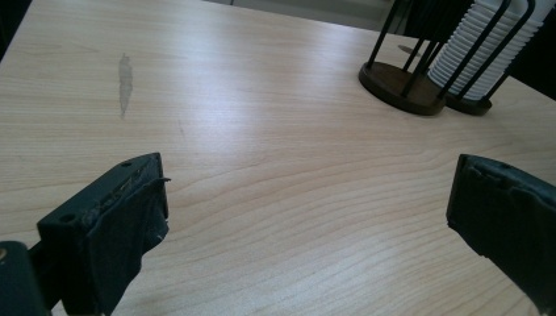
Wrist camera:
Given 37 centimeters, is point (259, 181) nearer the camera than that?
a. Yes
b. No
a

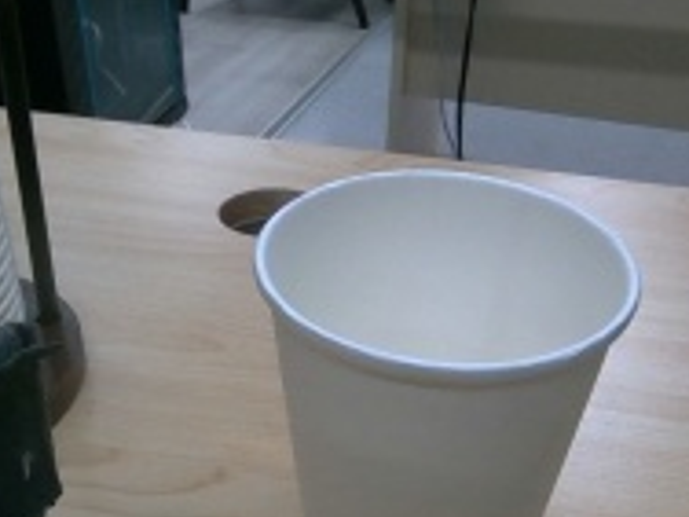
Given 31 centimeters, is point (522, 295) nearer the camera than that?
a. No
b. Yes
b

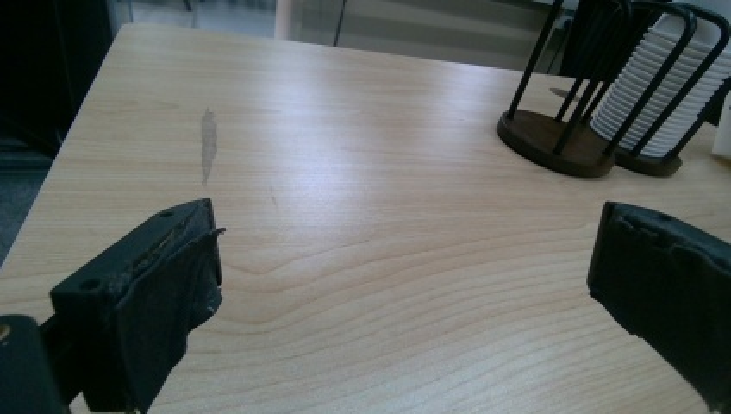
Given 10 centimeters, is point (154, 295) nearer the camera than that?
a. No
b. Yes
b

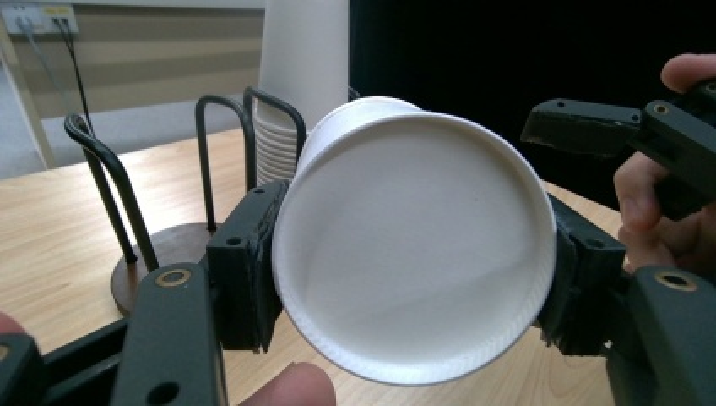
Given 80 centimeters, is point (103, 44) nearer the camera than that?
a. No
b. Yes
a

